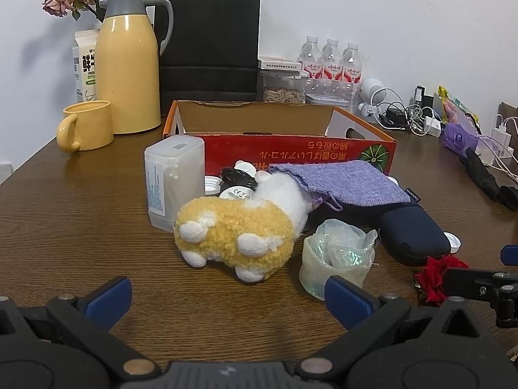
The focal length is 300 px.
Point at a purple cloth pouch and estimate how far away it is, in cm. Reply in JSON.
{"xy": [455, 138], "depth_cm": 61.5}
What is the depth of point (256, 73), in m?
0.685
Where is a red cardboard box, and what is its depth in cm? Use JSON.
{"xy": [311, 123], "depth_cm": 59.7}
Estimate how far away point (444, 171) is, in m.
0.504
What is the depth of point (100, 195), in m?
0.370
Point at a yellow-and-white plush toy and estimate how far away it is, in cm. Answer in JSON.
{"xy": [252, 235], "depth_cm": 22.0}
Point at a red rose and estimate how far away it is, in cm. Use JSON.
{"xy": [430, 277], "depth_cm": 22.0}
